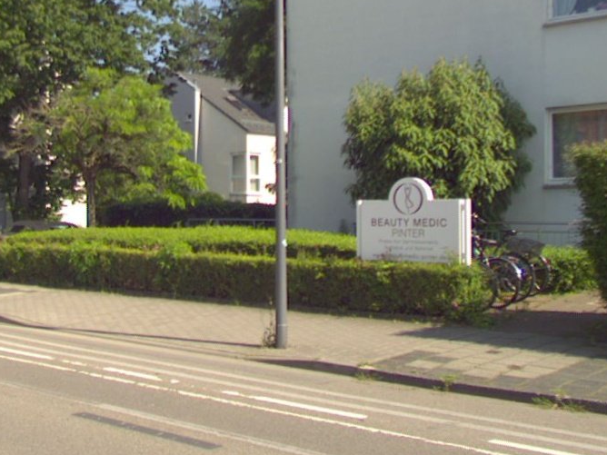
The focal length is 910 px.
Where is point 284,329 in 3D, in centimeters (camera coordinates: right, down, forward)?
(-24, 117, 1087)

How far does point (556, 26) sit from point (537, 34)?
13.9 inches

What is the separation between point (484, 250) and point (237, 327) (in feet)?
11.9

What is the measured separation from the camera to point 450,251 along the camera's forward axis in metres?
12.7

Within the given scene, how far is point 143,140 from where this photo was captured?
2087 cm

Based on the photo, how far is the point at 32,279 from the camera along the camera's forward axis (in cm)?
1721

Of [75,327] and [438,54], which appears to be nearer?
[75,327]

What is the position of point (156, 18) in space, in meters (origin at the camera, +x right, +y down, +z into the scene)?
(-5.55, -7.70, 33.80)

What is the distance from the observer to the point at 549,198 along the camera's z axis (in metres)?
17.9

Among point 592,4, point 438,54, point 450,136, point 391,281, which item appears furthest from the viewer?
point 438,54

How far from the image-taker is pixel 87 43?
29747 millimetres

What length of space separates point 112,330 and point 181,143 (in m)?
9.88

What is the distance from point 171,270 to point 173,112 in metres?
6.15

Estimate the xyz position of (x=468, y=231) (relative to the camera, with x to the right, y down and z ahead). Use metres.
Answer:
(2.08, 0.04, 12.51)

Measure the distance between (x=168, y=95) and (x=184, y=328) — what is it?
991 centimetres

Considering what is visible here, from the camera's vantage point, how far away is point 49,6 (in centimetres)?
2627

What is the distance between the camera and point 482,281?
12509 mm

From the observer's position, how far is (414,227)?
12914 millimetres

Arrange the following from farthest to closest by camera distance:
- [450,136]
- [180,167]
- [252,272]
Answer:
[180,167] → [450,136] → [252,272]

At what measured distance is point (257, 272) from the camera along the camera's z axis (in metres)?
14.3

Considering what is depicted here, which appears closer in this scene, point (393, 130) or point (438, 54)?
point (393, 130)

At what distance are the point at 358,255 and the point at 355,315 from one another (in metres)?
1.21

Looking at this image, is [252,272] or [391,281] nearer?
[391,281]
